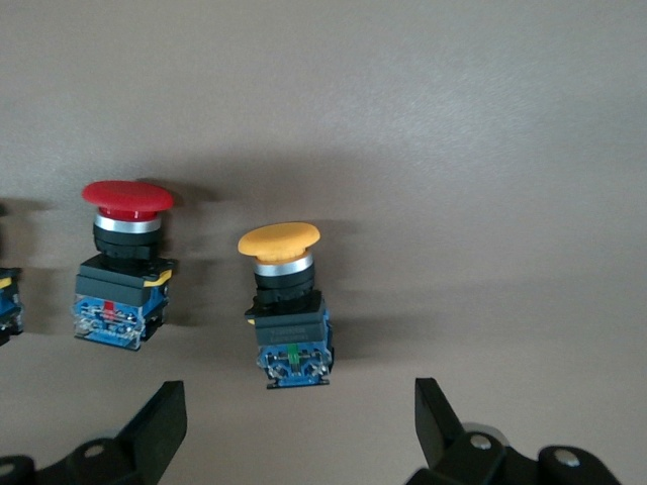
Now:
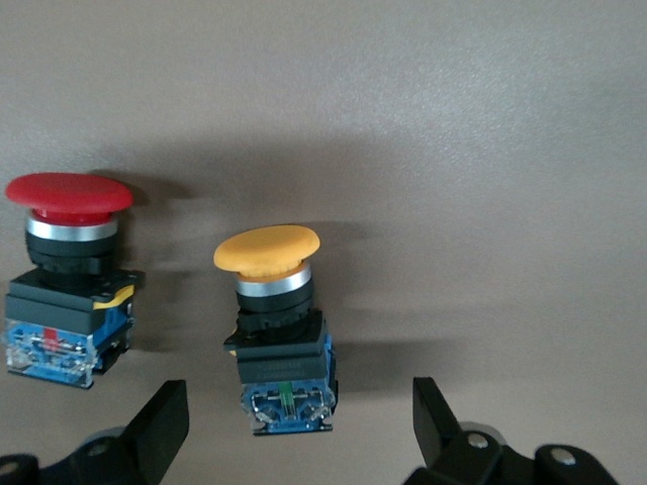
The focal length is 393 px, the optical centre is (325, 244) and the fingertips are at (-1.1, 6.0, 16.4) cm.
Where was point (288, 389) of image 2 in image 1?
[295, 350]
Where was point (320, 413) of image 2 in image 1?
[320, 370]
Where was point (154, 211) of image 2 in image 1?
[187, 211]
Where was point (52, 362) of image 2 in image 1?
[109, 329]
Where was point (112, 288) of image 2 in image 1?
[157, 271]
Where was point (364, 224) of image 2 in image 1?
[355, 222]
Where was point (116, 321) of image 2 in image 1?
[157, 299]
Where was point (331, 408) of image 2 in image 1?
[328, 366]
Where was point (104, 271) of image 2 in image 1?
[151, 257]
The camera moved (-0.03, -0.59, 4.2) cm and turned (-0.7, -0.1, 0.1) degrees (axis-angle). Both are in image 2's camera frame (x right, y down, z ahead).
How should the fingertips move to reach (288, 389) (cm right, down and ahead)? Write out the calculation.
Same point in image 1: (295, 350)
Lens distortion: small
Without the rotation = (295, 350) rotated by (0.7, 0.1, -0.1) degrees = (296, 345)
Disparity in y = 345 - 389 = -44 px
Pixels from centre = 345 - 244 = 101 px
Depth = (focal length * move down - pixels from centre * move ahead) / disparity = (393 * (-0.59) - 101 * 4.2) / (-44) = (-231.87 - 424.2) / (-44) = -656.07 / (-44) = 14.9 cm
Right of the camera = (x - centre x) * depth / focal length = (288 - 325) * 14.9 / 393 = -1.4 cm
Down from the camera = (y - centre y) * depth / focal length = (389 - 244) * 14.9 / 393 = 5.5 cm
Offset = (right, down, depth) - fingertips = (-1.4, 5.5, 14.9) - (-1.1, 6.0, 16.4) = (-0.3, -0.5, -1.5) cm
Between the fingers? yes
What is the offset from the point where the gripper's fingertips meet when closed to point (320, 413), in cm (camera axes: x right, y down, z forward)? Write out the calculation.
Same point in image 1: (320, 370)
Lens distortion: small
Without the rotation = (320, 370) rotated by (0.7, 0.1, -0.1) degrees = (321, 365)
Disparity in y = 365 - 413 = -48 px
Pixels from centre = 365 - 244 = 121 px
Depth = (focal length * move down - pixels from centre * move ahead) / disparity = (393 * (-0.59) - 121 * 4.2) / (-48) = (-231.87 - 508.2) / (-48) = -740.07 / (-48) = 15.4 cm
Right of the camera = (x - centre x) * depth / focal length = (320 - 325) * 15.4 / 393 = -0.2 cm
Down from the camera = (y - centre y) * depth / focal length = (413 - 244) * 15.4 / 393 = 6.6 cm
Offset = (right, down, depth) - fingertips = (-0.2, 6.6, 15.4) - (-1.1, 6.0, 16.4) = (0.9, 0.6, -1.0) cm
Between the fingers? yes
